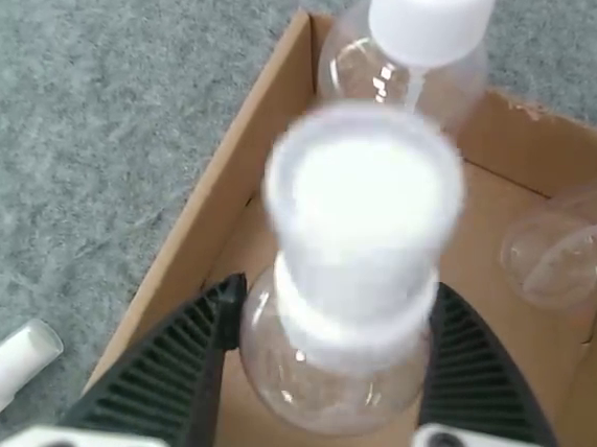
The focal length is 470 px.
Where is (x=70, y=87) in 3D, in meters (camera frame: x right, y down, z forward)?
(-0.113, -0.068, 0.232)

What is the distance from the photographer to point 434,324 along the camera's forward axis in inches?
4.28

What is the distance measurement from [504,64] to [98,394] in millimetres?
230

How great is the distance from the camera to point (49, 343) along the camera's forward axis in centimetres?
20.4

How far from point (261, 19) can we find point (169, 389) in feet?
0.664

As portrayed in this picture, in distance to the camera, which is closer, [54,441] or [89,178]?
[54,441]

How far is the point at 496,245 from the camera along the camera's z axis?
0.703 ft

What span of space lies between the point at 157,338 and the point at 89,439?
0.029m

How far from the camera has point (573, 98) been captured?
9.05 inches

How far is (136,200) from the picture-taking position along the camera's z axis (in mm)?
219

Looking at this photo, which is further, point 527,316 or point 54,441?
point 527,316

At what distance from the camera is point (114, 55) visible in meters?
0.236

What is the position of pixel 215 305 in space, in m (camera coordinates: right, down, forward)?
(-0.020, 0.020, 0.116)

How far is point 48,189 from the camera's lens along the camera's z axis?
0.720ft

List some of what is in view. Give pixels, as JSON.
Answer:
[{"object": "clear bottle", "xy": [556, 246]}, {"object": "box", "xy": [217, 215]}]

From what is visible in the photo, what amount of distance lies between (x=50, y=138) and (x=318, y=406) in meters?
0.192

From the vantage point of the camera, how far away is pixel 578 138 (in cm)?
18.4
